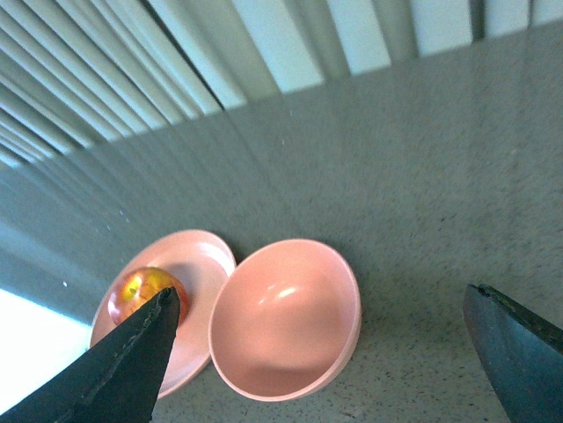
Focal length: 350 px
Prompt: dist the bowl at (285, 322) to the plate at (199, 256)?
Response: Approximately 16.1 cm.

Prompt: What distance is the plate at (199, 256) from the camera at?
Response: Approximately 44.2 cm.

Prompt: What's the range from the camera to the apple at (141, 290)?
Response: About 36.3 cm.

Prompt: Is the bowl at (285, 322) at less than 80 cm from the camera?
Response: Yep

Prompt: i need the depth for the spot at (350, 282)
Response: It's 27.2 cm away.

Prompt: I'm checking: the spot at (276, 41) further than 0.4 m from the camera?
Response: Yep

